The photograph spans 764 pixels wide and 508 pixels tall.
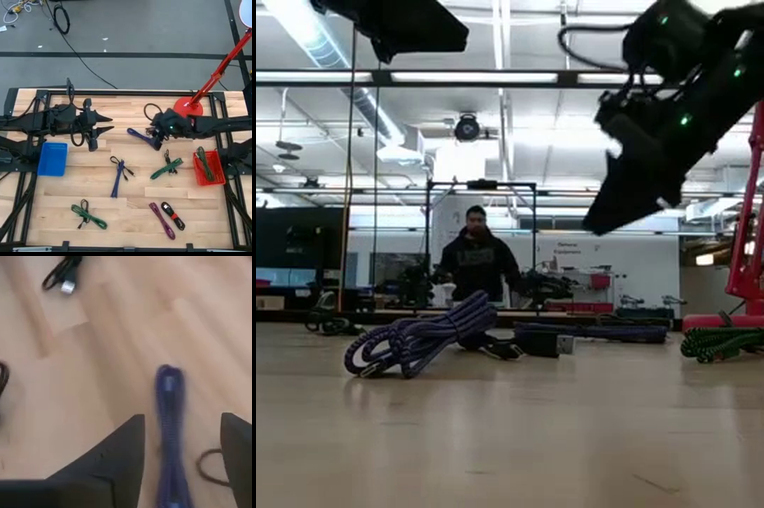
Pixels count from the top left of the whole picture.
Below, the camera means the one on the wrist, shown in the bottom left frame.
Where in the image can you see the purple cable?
(170, 436)

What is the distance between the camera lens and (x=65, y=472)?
6.4 cm

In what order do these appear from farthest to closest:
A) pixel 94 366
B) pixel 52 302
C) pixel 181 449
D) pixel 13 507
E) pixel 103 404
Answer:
1. pixel 52 302
2. pixel 94 366
3. pixel 103 404
4. pixel 181 449
5. pixel 13 507

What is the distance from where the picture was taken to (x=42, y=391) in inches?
10.92

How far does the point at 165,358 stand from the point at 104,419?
9.0cm

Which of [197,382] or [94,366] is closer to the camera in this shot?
[197,382]

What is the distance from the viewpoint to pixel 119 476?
0.062m

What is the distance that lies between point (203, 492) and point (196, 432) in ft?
0.167

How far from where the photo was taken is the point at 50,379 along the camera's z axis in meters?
0.284

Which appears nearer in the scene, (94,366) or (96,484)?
(96,484)

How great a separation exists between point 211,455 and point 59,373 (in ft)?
0.562

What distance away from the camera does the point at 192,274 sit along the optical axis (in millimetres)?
336

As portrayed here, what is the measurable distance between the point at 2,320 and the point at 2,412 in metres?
0.117

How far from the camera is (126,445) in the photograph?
0.075 m

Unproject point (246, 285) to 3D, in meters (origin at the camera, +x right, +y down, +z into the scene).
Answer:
(0.153, -0.122, 0.318)

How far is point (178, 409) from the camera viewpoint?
24.7 centimetres

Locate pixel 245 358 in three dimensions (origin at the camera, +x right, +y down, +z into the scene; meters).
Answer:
(0.128, -0.025, 0.271)

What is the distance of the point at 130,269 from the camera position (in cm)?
34.9
